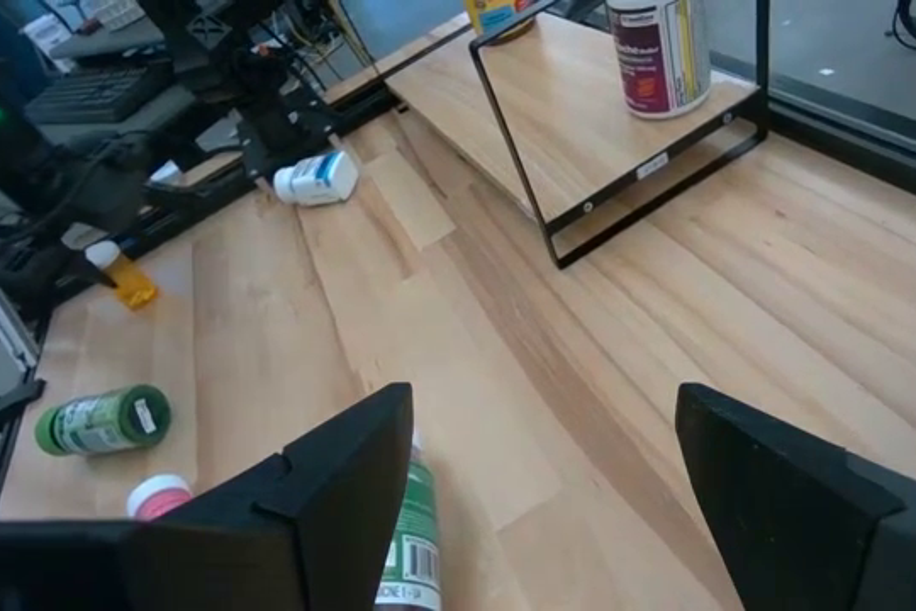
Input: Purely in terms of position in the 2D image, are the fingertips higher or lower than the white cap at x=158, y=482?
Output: Higher.
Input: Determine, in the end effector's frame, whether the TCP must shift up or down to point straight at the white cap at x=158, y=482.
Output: Down.
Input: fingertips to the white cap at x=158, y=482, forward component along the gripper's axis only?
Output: Approx. 21 cm.
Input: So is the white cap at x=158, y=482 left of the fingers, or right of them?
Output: left
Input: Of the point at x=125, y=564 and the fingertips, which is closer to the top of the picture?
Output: The fingertips.
